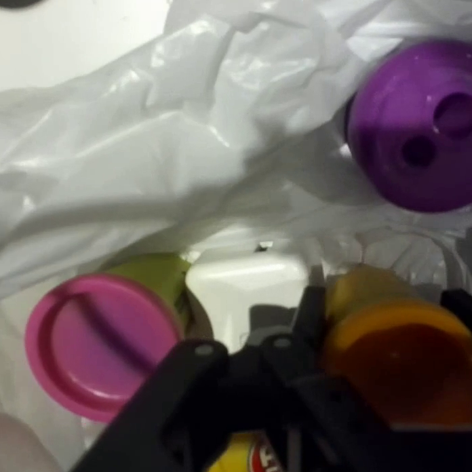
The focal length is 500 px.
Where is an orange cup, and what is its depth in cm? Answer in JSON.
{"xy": [401, 366], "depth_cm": 13.1}
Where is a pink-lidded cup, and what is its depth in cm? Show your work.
Pixel: (103, 344)
Edges: (46, 392), (167, 254)
Span in pixels = √((167 − 46)² + (392 − 254)²) = 184 px
Physical span ≈ 6.0 cm
Depth = focal length × physical span ÷ span in pixels = 500 × 6.0 ÷ 184 = 16.3 cm
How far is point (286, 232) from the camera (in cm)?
18.5
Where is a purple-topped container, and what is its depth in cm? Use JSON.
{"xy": [435, 125], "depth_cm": 12.8}
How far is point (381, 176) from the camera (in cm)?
13.4
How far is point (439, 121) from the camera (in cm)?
12.8
